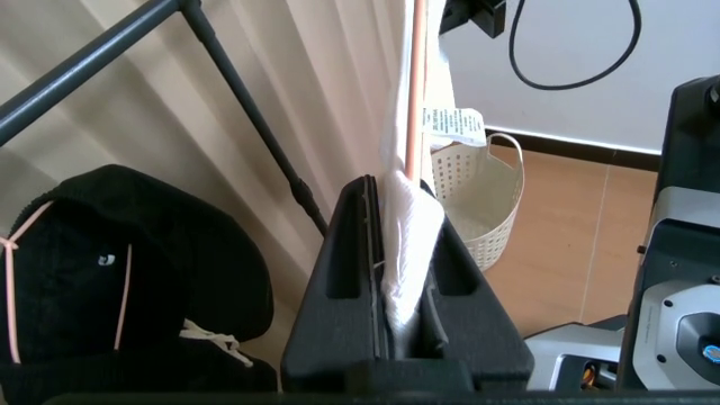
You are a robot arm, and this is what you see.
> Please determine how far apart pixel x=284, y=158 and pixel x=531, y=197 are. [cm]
~114.8 cm
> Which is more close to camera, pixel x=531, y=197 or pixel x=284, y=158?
Pixel x=284, y=158
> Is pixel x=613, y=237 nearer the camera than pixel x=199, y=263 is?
No
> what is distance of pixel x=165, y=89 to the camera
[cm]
~62.2 cm
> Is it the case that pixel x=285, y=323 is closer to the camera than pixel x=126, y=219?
No
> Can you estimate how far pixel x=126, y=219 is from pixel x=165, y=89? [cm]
~28.0 cm
